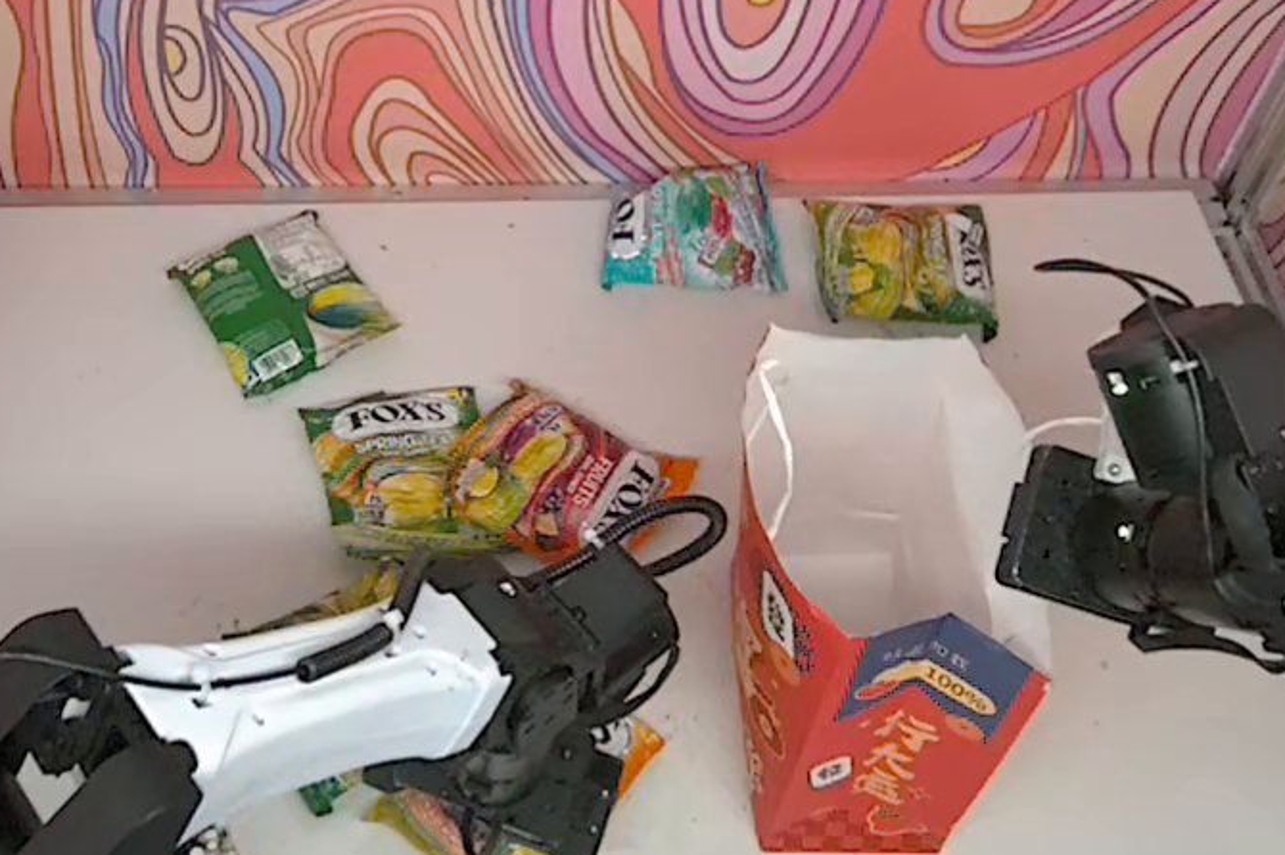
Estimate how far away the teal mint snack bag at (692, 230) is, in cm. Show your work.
Opposite edges: (603, 230), (781, 230)
True size ≈ 15.4 cm
Size in the image = 781 − 603 = 178 px
Focal length ≈ 1410 px
Depth = focal length × true size / size in the image = 1410 × 15.4 / 178 = 122.0 cm
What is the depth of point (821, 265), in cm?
116.4
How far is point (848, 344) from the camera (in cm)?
78.9
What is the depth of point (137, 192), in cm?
126.7
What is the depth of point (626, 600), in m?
0.71
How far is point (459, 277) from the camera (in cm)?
117.1
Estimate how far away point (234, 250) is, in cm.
115.2
